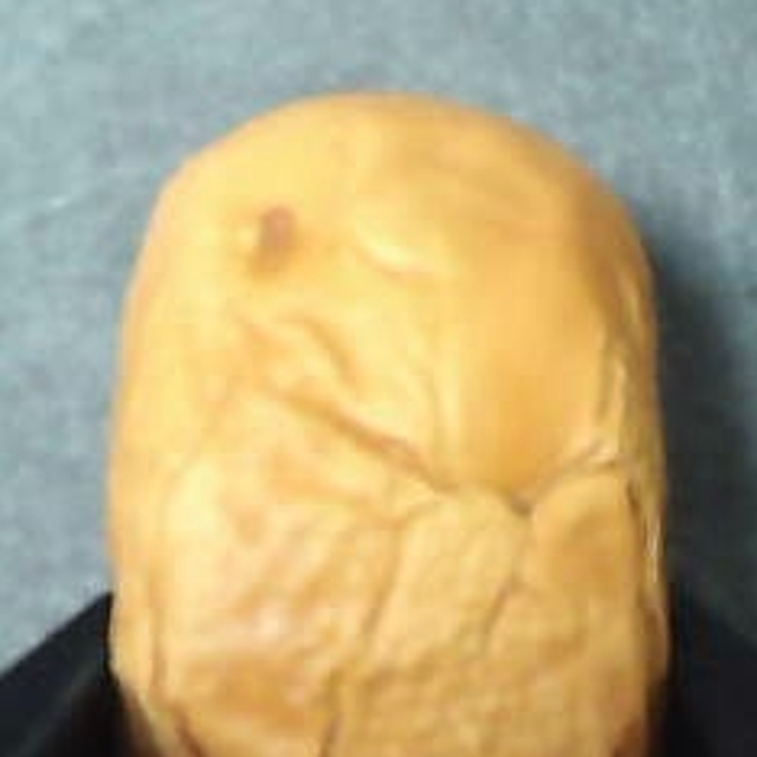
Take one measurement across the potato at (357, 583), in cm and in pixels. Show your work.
Actual size ≈ 4.0 cm
Endpoints: (114, 583), (664, 583)
Size in the image = 664 − 114 = 550 px
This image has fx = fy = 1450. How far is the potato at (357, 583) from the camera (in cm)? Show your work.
Depth = focal length × actual size ÷ size in the image = 1450 × 4.0 ÷ 550 = 10.5 cm
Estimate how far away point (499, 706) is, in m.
0.100
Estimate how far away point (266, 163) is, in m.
0.115
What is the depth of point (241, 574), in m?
0.102
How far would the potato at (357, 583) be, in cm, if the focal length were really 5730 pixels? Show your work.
Depth = focal length × actual size ÷ size in the image = 5730 × 4.0 ÷ 550 = 41.7 cm
